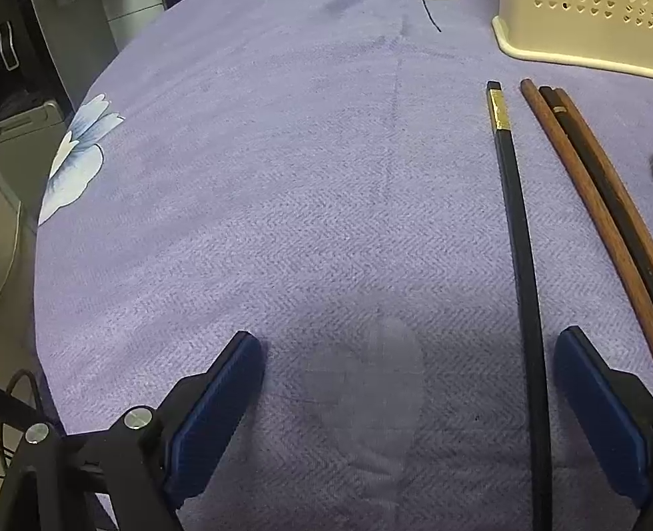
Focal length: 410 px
is pixel (x=264, y=49) more distant from the lens than pixel (x=560, y=309)
Yes.

At what distance from the camera does pixel (x=378, y=258) appear? Use cm.
13.9 centimetres.

What distance separates pixel (x=452, y=139) from the camera? Use cm.
16.6 centimetres.

How far is pixel (x=264, y=49) away from pixel (x=452, y=139)? Use cm.
14.7 centimetres.

